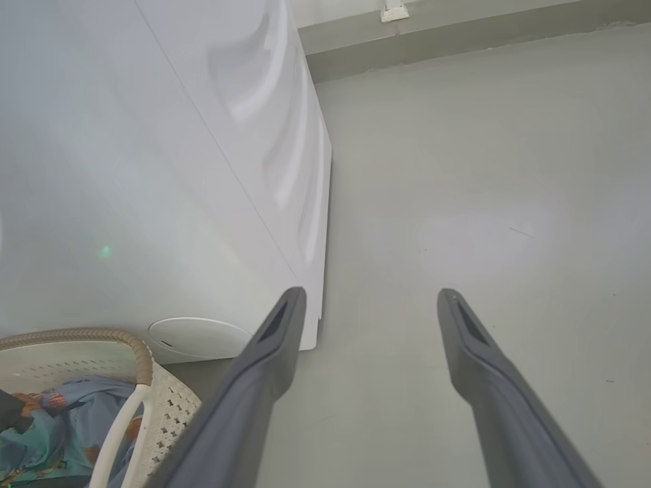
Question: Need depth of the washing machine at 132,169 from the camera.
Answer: 18.9 centimetres

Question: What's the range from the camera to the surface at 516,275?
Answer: 41.1 centimetres

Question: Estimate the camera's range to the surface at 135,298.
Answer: 31.0 centimetres

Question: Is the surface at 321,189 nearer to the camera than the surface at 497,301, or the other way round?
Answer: The surface at 497,301

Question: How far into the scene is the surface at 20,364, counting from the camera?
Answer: 39.3 centimetres

